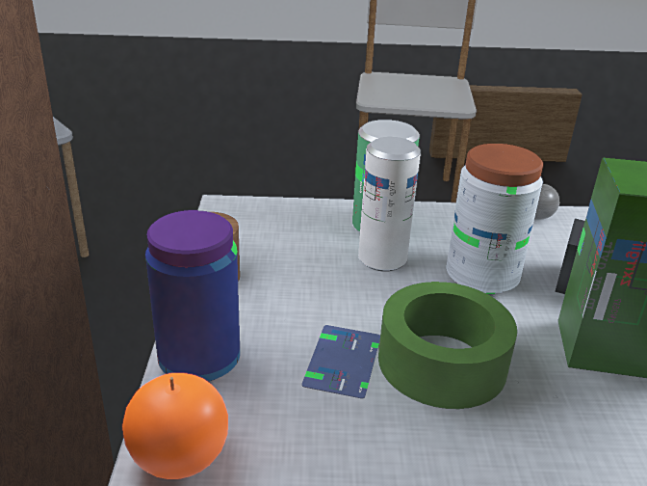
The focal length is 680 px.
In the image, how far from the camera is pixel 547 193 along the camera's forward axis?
80.6cm

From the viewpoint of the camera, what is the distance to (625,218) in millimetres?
519

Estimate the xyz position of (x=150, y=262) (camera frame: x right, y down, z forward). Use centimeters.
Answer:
(-13.1, 1.5, 51.2)

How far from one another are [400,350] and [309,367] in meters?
0.085

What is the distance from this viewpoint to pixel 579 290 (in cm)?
59.1

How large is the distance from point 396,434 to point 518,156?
0.293 metres

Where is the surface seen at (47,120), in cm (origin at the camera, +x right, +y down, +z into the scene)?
(-32.7, -14.5, 79.6)

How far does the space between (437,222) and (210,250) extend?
1.271 ft

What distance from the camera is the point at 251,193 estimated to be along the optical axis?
2.848 meters

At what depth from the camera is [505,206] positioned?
632mm

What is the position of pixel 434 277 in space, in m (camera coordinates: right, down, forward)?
(0.117, 0.036, 0.713)

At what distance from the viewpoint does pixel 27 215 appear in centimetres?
74.7

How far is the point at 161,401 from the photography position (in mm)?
452

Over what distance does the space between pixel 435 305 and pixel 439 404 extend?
9.8cm

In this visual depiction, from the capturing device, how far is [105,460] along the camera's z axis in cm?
107.6

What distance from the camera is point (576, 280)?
60.5cm

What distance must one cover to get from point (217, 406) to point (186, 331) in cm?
8.2
